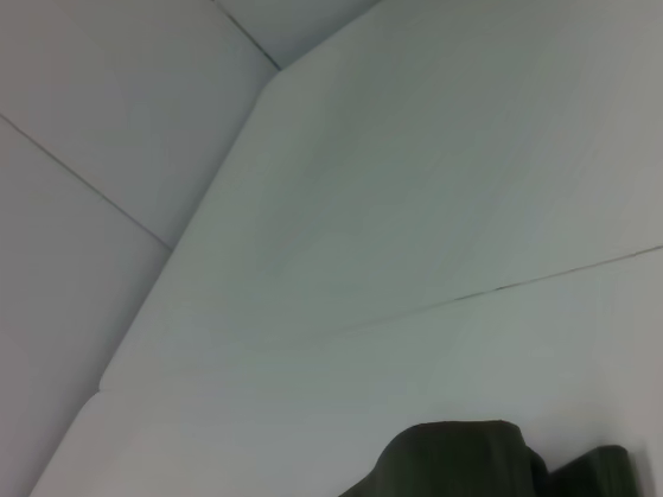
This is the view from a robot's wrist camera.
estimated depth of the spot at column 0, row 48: 91.4 centimetres
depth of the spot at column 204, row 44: 112.8 centimetres
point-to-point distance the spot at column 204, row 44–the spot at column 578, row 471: 96.3 centimetres
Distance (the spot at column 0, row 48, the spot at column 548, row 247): 76.5 centimetres
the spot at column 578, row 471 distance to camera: 31.4 centimetres
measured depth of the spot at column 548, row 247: 43.7 centimetres
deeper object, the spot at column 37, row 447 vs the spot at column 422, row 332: the spot at column 37, row 447
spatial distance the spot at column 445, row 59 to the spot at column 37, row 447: 63.5 centimetres
